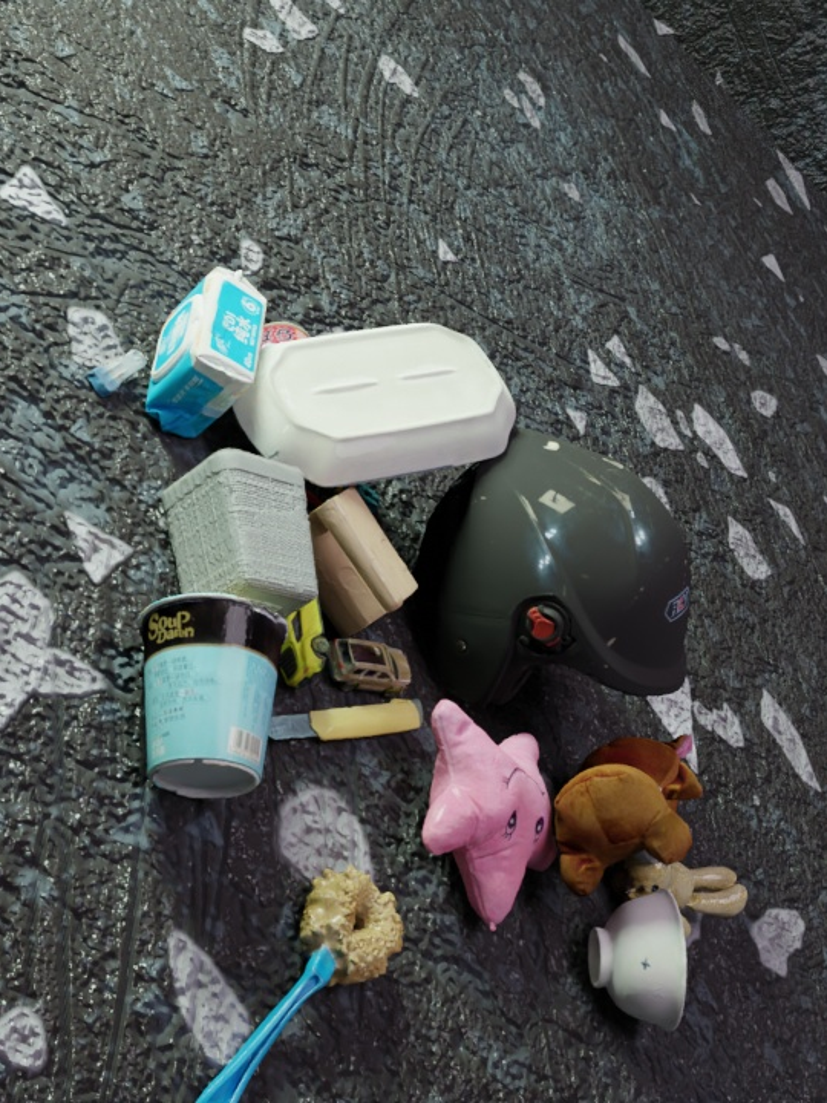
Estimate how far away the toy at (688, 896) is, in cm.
132.1
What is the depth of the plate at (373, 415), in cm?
121.7
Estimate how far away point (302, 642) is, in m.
1.12
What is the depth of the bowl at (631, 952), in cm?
120.3
